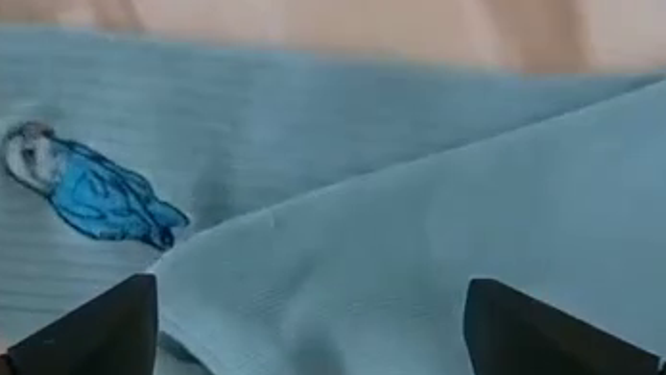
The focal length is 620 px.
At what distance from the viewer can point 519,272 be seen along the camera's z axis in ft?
0.548

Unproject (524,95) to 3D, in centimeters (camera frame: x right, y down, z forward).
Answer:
(4.9, -2.4, 17.0)

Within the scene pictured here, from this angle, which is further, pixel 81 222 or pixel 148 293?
pixel 81 222

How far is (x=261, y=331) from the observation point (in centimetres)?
15.5

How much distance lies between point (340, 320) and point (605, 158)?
80 millimetres

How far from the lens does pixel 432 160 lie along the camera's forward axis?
163mm

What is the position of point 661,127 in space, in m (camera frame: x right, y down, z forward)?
(0.084, -0.015, 0.173)

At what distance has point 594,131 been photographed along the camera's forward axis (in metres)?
0.169

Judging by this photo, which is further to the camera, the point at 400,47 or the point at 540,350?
the point at 400,47

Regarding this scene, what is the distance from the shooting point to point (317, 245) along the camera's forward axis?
6.28 inches

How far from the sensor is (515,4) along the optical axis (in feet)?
0.564

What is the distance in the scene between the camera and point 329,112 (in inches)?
6.35

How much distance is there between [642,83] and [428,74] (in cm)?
5.8

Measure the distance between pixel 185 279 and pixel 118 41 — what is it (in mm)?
64

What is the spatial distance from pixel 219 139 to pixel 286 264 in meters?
0.036

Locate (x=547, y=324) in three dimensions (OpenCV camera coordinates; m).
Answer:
(0.030, 0.019, 0.090)

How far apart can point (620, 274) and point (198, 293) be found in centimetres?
10.9

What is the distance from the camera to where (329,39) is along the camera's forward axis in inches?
6.53

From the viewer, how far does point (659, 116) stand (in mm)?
173

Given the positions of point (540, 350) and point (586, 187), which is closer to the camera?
point (540, 350)

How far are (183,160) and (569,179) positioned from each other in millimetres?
99
